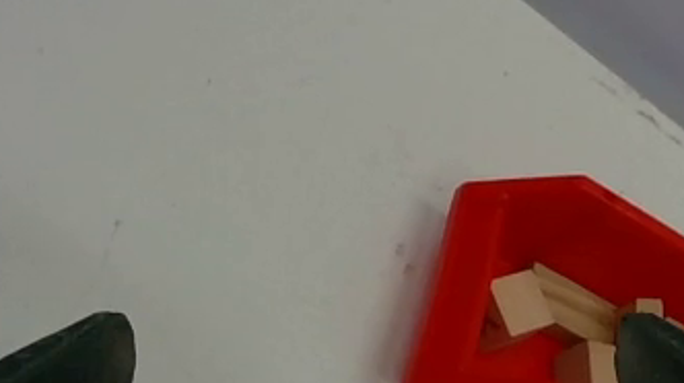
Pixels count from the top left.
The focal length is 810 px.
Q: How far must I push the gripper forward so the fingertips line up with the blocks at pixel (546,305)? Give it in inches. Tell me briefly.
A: Around 6.3 inches to go.
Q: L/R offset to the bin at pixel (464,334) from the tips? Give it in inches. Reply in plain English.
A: 1.3 inches right to line up with the bin at pixel (464,334).
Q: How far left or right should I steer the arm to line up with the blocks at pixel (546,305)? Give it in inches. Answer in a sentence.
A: That's 3.0 inches right.
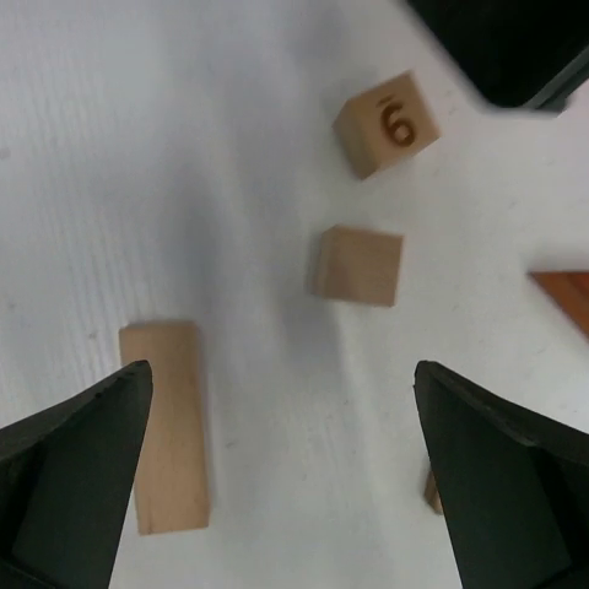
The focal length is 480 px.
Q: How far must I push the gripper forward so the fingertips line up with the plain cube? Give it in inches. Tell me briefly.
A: Around 2.2 inches to go.
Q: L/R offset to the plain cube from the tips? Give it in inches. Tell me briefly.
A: 1.1 inches right to line up with the plain cube.
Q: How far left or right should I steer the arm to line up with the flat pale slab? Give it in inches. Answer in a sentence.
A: That's 1.9 inches left.
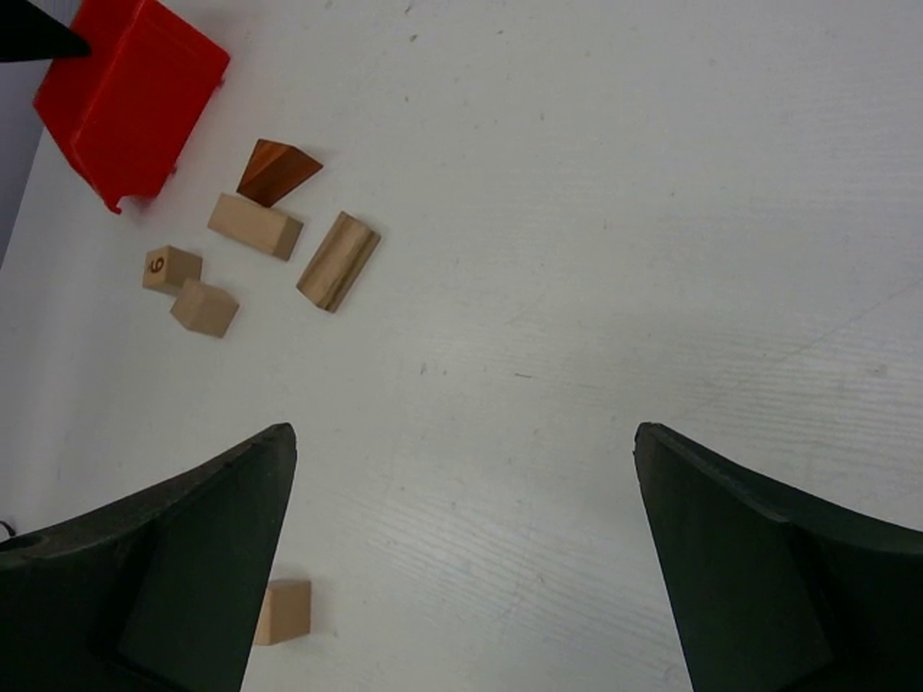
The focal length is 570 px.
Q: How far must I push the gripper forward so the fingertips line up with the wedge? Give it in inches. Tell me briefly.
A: Around 10.7 inches to go.
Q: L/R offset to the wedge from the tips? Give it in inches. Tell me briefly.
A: 5.4 inches left to line up with the wedge.
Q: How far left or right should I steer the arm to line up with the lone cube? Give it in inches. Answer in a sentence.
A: That's 4.1 inches left.
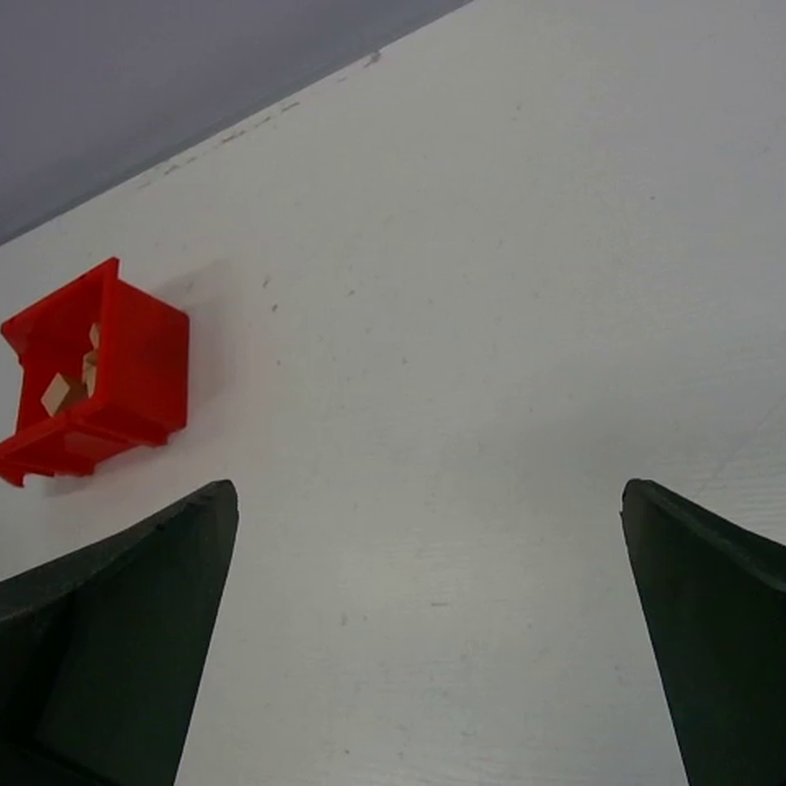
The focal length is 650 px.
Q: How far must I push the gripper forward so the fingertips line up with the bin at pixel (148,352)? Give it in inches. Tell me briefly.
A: Around 9.8 inches to go.
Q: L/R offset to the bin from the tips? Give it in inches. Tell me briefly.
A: 8.4 inches left to line up with the bin.
